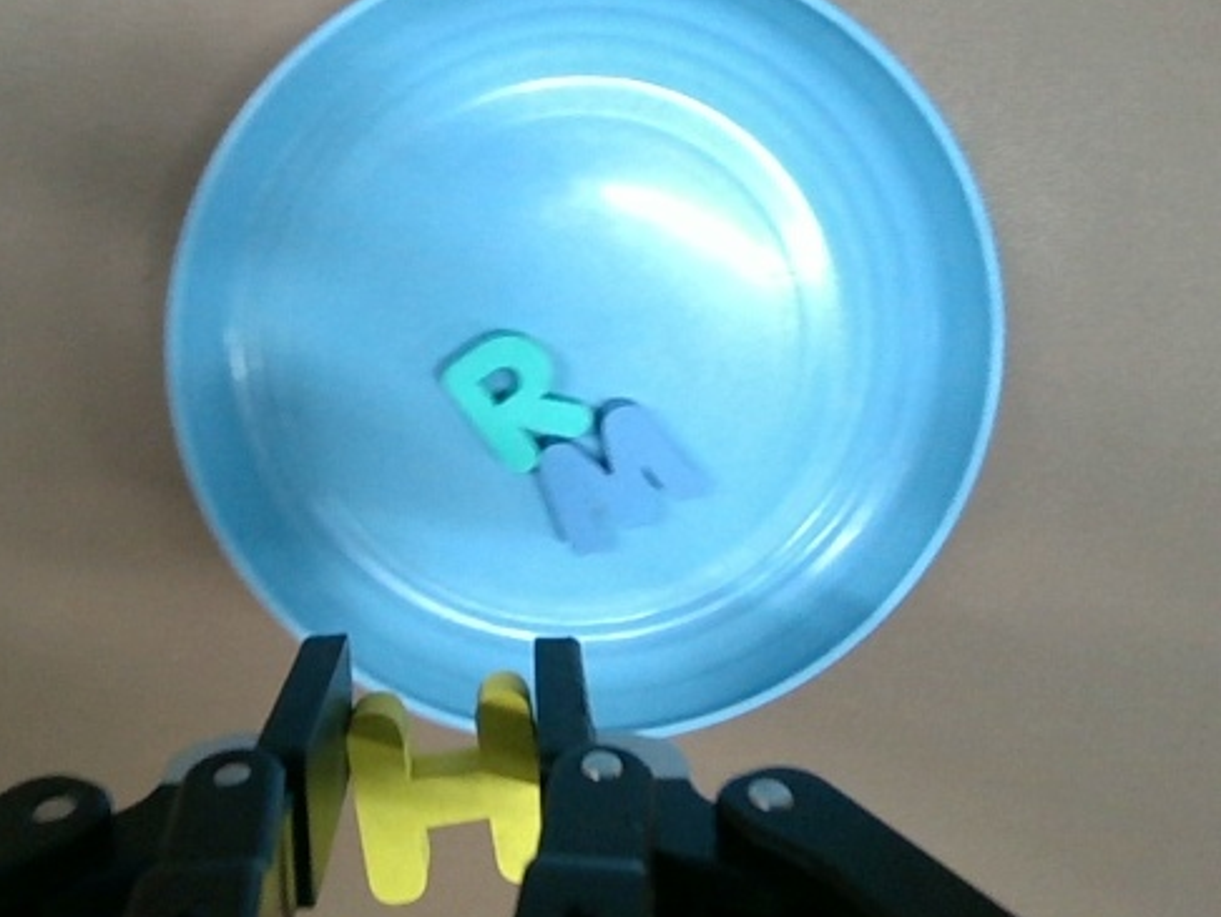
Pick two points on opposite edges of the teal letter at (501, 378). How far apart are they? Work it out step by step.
Real span ~ 2.9 cm
Edges: (476, 345), (546, 437)
Span in the image = sqrt((546 - 476)**2 + (437 - 345)**2) = 116 px
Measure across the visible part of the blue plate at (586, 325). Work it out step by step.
Real span ~ 19.5 cm
Edges: (170, 311), (1001, 348)
Span in the image = sqrt((1001 - 170)**2 + (348 - 311)**2) = 832 px
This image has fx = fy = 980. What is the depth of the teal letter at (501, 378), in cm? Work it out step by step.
Distance = focal length * real span / span in the image = 980 * 2.9 / 116 = 24.5 cm
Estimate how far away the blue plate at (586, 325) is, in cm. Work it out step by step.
Distance = focal length * real span / span in the image = 980 * 19.5 / 832 = 23.0 cm
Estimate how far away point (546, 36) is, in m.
0.228
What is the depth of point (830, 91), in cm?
22.8
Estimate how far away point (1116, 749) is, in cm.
27.6
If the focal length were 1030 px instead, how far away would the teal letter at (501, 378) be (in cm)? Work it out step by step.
Distance = focal length * real span / span in the image = 1030 * 2.9 / 116 = 25.8 cm
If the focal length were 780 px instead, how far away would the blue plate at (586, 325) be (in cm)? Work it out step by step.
Distance = focal length * real span / span in the image = 780 * 19.5 / 832 = 18.3 cm
